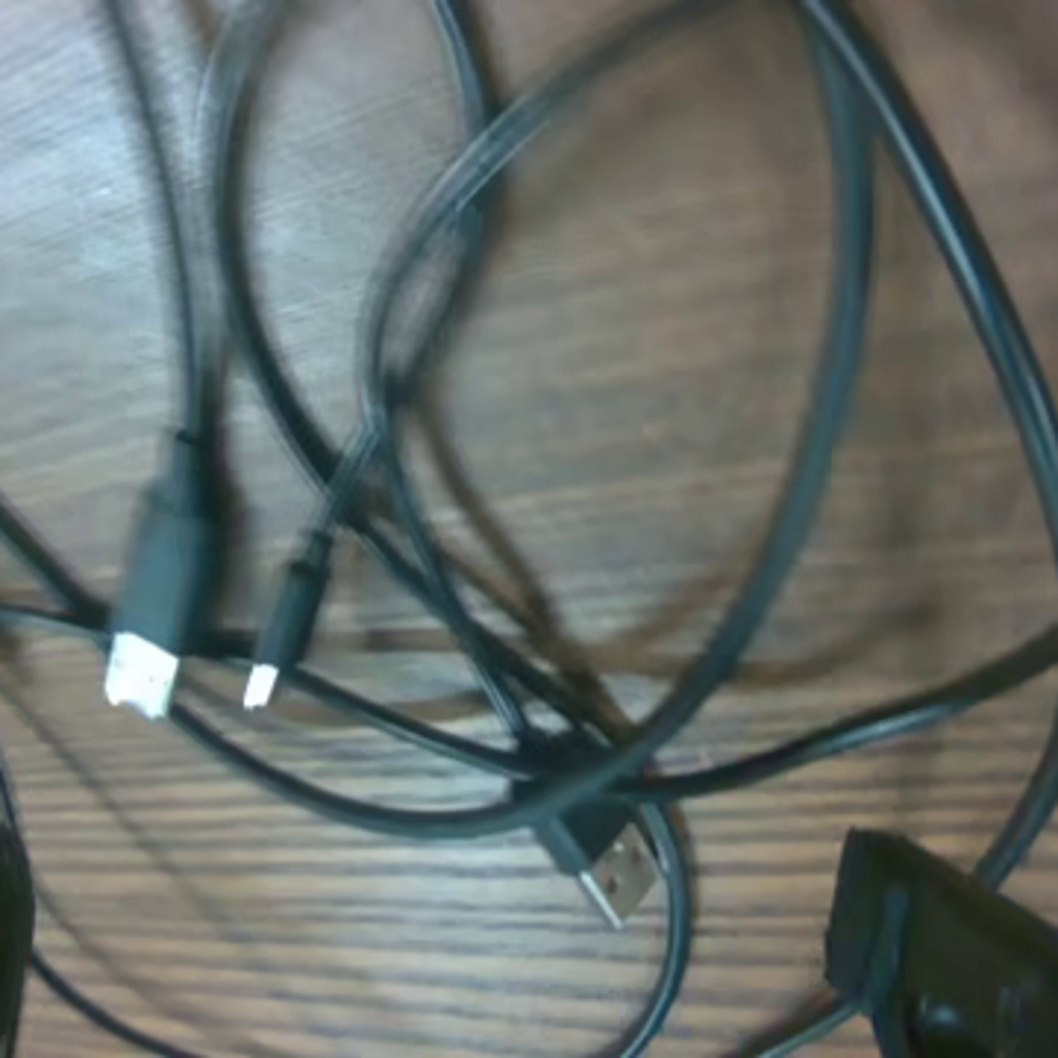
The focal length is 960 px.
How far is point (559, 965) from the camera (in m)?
0.167
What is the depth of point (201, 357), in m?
0.145
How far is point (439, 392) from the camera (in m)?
0.132
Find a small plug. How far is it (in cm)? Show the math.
Pixel: (171, 571)
Opposite edges: (128, 565), (216, 589)
Apparent size = √((216 − 128)² + (589 − 565)²) = 91 px
Real size ≈ 1.5 cm
Depth = focal length × real size / apparent size = 960 × 1.5 / 91 = 15.8 cm
